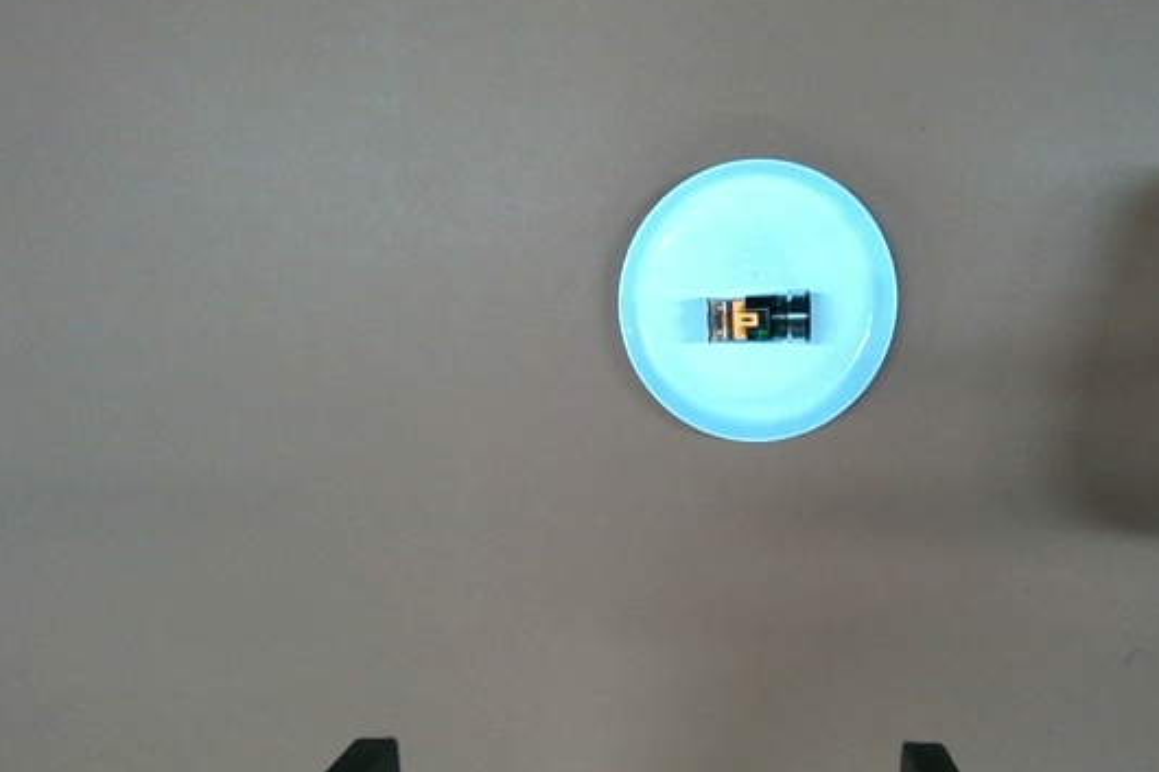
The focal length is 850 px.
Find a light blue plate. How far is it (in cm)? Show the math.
Position in the image: (753, 228)
Endpoints: (757, 160), (757, 440)
Span in pixels = 440 - 160 = 280 px
True span ~ 18.5 cm
Depth = focal length * true span / span in pixels = 850 * 18.5 / 280 = 56.2 cm
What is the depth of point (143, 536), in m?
0.626
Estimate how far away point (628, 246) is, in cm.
57.5
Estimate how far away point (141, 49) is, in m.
0.545
